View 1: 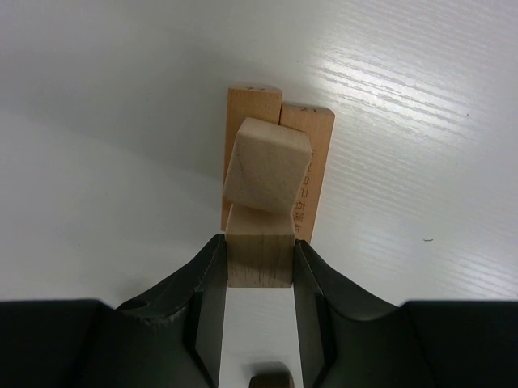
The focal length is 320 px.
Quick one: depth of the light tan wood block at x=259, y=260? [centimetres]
roughly 13.7 cm
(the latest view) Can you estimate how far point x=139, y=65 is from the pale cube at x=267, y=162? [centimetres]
roughly 8.3 cm
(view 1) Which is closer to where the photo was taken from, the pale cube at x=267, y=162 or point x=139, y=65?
the pale cube at x=267, y=162
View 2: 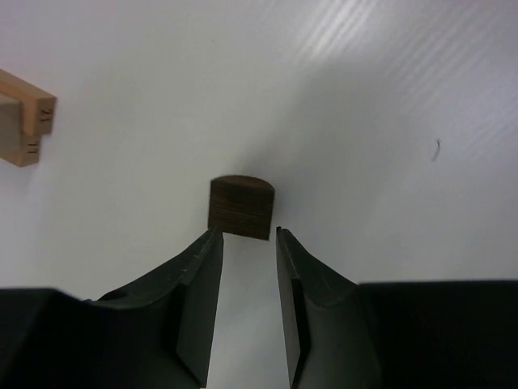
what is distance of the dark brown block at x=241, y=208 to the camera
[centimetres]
roughly 16.9 cm
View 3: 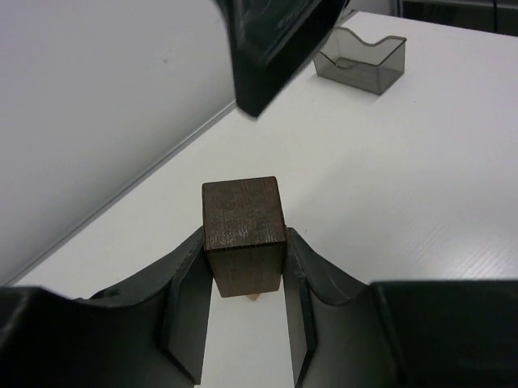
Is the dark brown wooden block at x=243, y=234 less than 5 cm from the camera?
no
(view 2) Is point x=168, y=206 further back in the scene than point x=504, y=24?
yes
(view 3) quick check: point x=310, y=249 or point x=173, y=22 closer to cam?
point x=310, y=249
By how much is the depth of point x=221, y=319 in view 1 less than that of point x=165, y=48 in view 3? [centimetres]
49.3 cm
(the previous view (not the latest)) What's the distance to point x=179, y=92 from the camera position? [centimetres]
roughly 17.3 cm
